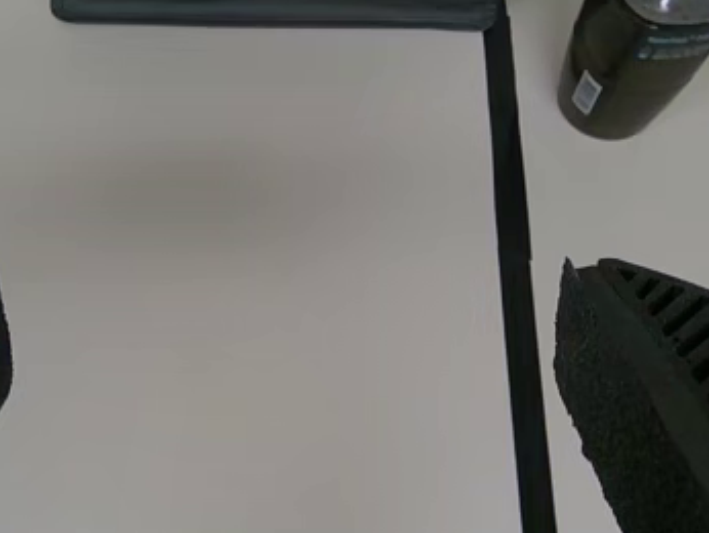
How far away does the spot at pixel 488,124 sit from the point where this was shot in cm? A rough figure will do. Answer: 51
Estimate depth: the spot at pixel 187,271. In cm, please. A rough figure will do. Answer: 47
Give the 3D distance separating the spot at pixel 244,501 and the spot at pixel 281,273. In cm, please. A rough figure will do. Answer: 13
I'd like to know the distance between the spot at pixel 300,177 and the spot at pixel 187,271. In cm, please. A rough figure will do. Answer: 9
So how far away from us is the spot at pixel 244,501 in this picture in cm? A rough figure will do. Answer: 42
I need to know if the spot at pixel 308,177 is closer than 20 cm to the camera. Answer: No
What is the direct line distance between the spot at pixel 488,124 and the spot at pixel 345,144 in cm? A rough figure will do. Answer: 9
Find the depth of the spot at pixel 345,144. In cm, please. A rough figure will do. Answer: 50
